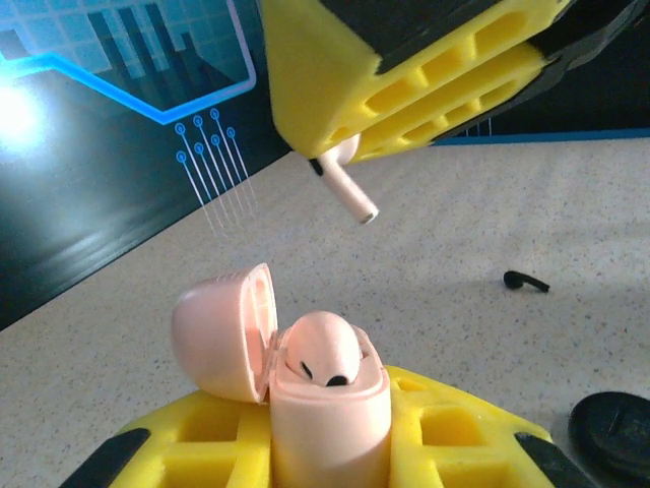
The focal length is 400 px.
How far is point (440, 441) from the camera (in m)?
0.067
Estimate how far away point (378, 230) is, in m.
0.439
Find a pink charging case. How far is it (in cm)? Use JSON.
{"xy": [330, 431], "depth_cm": 5.6}
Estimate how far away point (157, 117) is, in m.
0.585
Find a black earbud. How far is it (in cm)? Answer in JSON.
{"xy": [513, 279], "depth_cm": 30.2}
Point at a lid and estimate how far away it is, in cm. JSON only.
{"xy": [224, 320], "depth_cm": 5.9}
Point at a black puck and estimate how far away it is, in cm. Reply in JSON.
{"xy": [610, 421], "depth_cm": 18.3}
